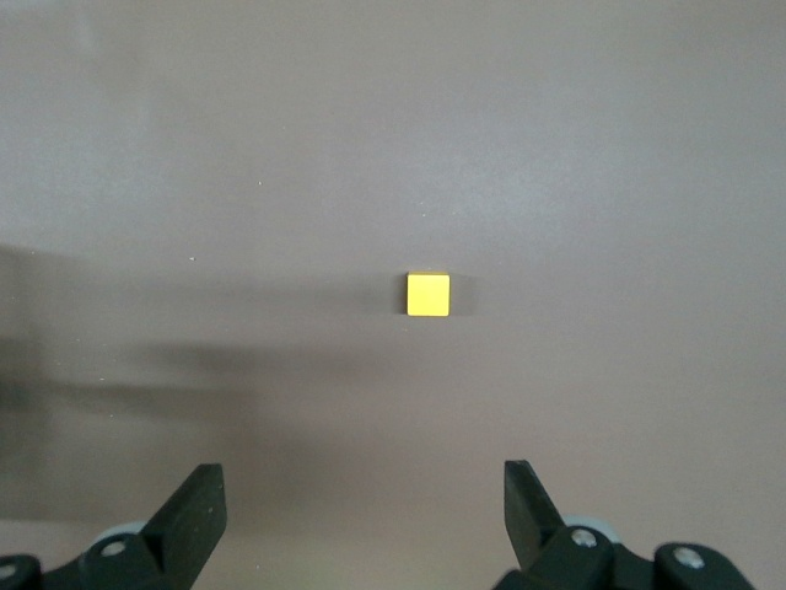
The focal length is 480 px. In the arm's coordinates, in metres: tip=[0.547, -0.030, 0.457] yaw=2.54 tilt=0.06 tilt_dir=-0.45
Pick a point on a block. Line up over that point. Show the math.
Block: pixel (429, 295)
Where the gripper would land: (405, 302)
Error right in the picture ≈ 0.030 m
Error up in the picture ≈ 0.008 m
Picture right, in the arm's axes = (cos(yaw), sin(yaw)) = (cos(2.54), sin(2.54)) = (-0.824, 0.566)
Picture up, in the arm's axes = (-sin(yaw), cos(yaw)) = (-0.566, -0.824)
Move = error right × picture right + error up × picture up = 0.030 × (-0.824, 0.566) + 0.008 × (-0.566, -0.824) = (-0.029, 0.010) m
New position = tip + move = (0.547, -0.030) + (-0.029, 0.010) = (0.518, -0.020) m
Distance to move = √((-0.029)² + 0.010²) = 0.031 m
Lined up before the move (within 0.02 m)? 0.031 ≥ 0.02, so no
